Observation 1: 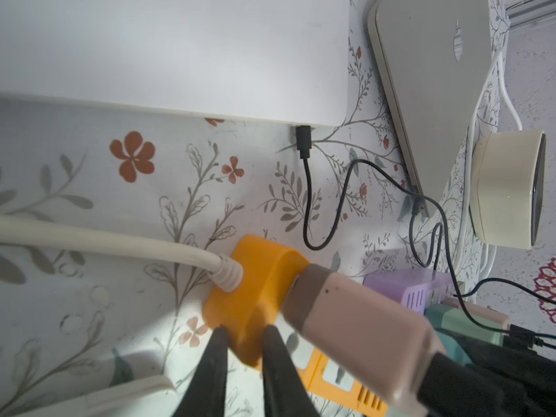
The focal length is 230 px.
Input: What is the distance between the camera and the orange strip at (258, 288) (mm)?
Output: Approx. 88 mm
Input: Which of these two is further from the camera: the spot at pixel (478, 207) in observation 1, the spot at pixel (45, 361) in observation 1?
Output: The spot at pixel (478, 207) in observation 1
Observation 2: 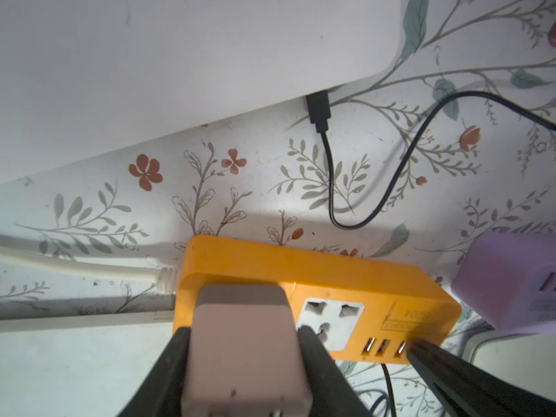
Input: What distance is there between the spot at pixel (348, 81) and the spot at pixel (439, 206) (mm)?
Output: Approx. 90 mm
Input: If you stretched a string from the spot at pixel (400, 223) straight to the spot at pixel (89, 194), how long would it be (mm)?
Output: Approx. 169 mm
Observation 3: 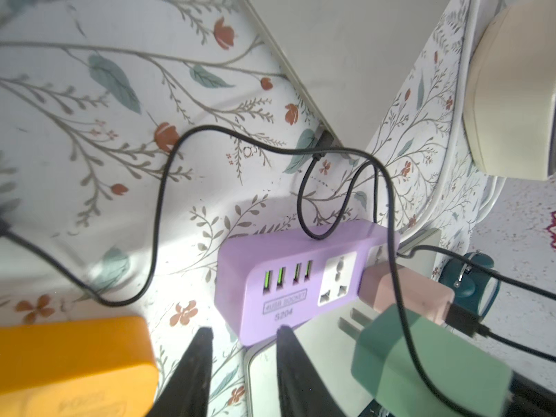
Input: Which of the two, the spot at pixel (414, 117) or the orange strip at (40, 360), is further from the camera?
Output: The spot at pixel (414, 117)
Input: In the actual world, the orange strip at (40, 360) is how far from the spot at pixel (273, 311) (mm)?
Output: Approx. 101 mm
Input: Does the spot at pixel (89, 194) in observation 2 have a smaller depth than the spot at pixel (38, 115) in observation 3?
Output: No
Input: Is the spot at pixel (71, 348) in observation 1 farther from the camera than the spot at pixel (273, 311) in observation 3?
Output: No
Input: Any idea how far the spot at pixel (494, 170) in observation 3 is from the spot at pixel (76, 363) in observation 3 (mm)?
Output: Approx. 453 mm
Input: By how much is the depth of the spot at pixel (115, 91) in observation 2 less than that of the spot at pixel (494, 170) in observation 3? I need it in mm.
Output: 257 mm
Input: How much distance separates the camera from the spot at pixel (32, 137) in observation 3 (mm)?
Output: Approx. 70 mm
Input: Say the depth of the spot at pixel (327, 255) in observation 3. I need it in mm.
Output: Approx. 154 mm
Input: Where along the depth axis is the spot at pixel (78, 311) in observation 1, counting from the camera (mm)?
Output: Approx. 70 mm
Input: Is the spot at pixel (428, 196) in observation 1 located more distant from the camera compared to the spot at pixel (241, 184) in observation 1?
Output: Yes
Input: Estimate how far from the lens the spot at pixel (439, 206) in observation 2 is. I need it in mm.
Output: Approx. 144 mm
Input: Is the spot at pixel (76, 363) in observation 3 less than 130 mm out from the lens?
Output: Yes
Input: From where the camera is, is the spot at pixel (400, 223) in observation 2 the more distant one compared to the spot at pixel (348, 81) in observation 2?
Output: Yes
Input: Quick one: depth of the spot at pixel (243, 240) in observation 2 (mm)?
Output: Approx. 129 mm
